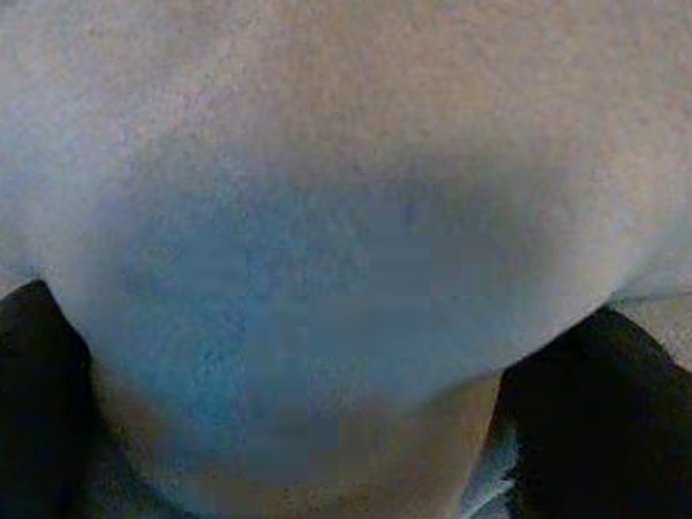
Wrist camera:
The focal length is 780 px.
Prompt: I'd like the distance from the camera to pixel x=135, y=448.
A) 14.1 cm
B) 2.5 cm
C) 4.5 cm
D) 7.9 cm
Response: D

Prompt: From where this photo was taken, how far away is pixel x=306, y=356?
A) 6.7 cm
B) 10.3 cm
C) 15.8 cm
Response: A

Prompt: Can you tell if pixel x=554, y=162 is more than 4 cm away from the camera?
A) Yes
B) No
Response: A

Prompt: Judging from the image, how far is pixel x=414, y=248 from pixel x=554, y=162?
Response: 1.2 cm

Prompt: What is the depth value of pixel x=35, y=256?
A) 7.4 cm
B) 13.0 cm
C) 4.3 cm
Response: A

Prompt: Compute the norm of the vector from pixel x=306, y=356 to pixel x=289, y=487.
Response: 1.9 cm

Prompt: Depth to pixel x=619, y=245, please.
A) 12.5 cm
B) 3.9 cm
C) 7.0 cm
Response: C

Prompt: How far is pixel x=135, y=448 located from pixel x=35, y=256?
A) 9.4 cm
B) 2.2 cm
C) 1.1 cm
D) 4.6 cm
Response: B

